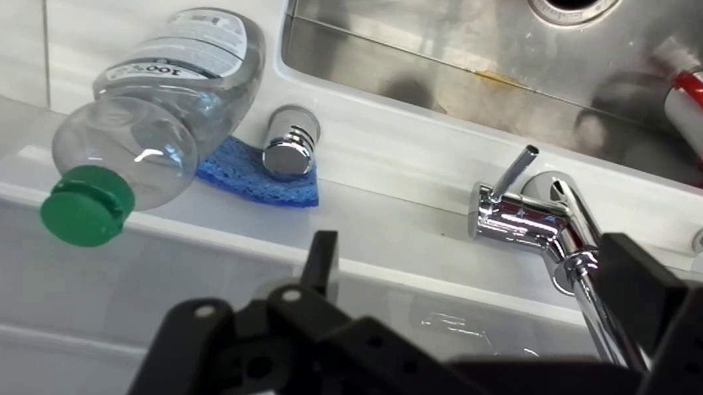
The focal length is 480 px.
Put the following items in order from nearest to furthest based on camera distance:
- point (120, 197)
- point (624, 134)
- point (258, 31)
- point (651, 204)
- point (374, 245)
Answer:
point (120, 197), point (258, 31), point (374, 245), point (651, 204), point (624, 134)

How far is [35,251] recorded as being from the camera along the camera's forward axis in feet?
1.086

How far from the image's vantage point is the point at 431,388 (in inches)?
3.05

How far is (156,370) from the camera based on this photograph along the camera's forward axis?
0.301 feet

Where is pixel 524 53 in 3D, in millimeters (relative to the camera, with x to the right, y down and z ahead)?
(202, -168, 554)

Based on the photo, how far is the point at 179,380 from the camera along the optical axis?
0.291 feet

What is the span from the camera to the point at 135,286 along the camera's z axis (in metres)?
0.334

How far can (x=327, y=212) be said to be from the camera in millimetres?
423

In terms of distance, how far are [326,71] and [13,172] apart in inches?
10.54

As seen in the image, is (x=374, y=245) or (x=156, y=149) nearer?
(x=156, y=149)

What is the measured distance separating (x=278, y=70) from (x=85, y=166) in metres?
0.204

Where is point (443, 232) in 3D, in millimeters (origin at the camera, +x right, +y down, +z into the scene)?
(86, 33, 447)

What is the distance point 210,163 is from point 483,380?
1.065ft

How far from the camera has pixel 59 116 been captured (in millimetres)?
427

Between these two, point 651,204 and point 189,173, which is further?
point 651,204

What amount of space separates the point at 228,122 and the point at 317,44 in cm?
24.3

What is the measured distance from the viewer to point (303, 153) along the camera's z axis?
1.240 ft

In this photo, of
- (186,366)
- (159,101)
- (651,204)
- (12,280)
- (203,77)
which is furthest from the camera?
(651,204)

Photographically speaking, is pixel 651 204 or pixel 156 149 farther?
pixel 651 204

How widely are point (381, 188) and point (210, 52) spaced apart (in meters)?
0.216

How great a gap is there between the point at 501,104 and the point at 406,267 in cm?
23.1

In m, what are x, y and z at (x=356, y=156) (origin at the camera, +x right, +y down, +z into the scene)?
(0.004, -0.038, 0.442)

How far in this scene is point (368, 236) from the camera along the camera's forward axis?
0.413 meters
